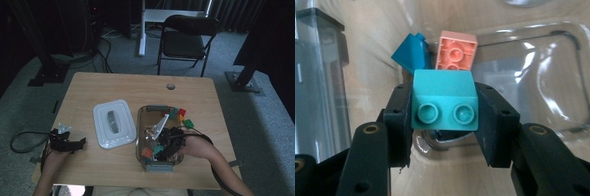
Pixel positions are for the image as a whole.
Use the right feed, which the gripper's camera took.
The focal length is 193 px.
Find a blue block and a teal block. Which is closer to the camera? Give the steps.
Blue block: at (412, 53), depth ≈ 16.9 cm
Teal block: at (445, 100), depth ≈ 9.6 cm
Comparison: 9.6 < 16.9
Answer: teal block
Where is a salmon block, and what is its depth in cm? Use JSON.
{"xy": [456, 50], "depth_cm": 17.0}
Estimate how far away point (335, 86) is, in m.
0.097
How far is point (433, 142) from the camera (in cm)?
20.1
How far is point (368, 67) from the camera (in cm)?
21.1
